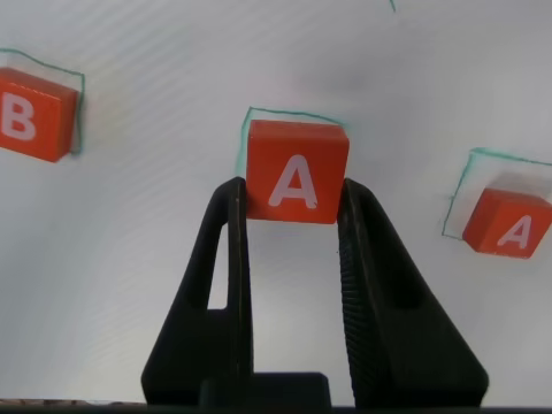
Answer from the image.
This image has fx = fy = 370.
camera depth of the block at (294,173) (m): 0.113
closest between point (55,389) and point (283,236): point (283,236)
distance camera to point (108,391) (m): 0.236
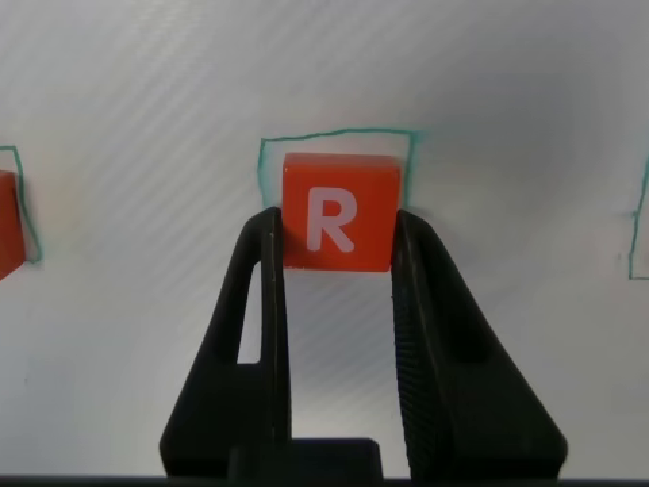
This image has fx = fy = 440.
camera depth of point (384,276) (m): 0.138
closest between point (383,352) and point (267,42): point (267,42)
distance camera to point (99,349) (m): 0.145
